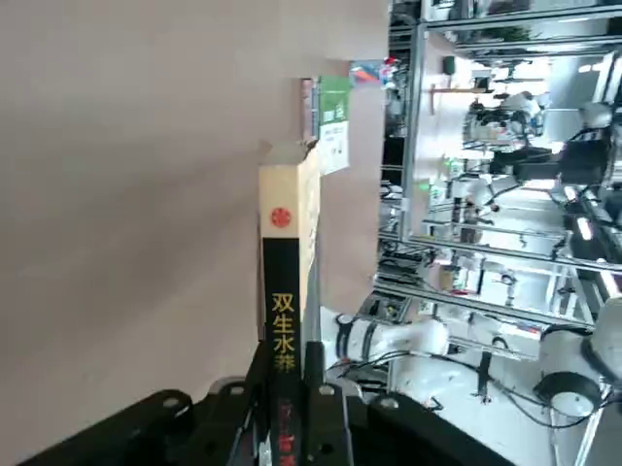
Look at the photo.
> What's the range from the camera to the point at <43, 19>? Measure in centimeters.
39.2
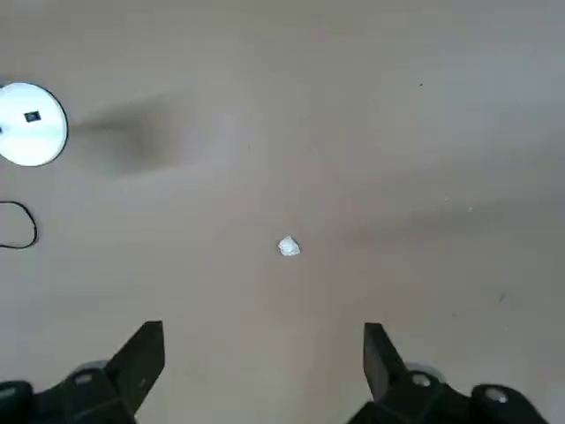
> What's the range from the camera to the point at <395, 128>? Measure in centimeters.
56.4
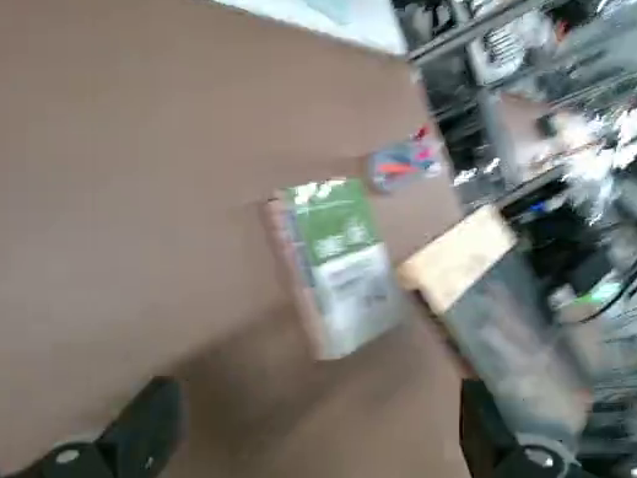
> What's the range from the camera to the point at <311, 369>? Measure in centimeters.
63.3
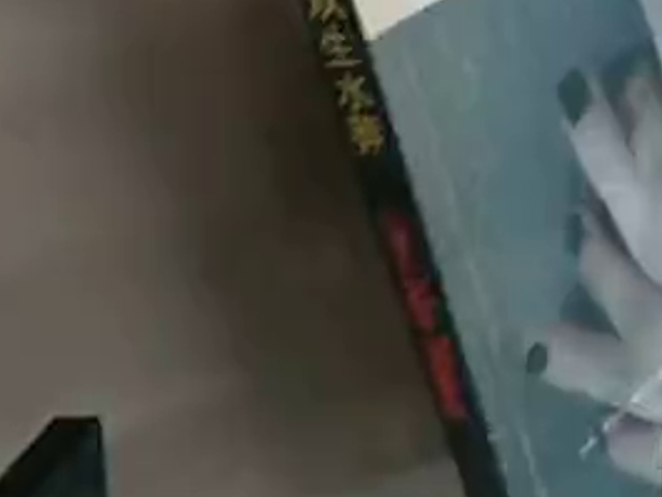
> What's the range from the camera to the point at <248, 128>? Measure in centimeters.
18.7
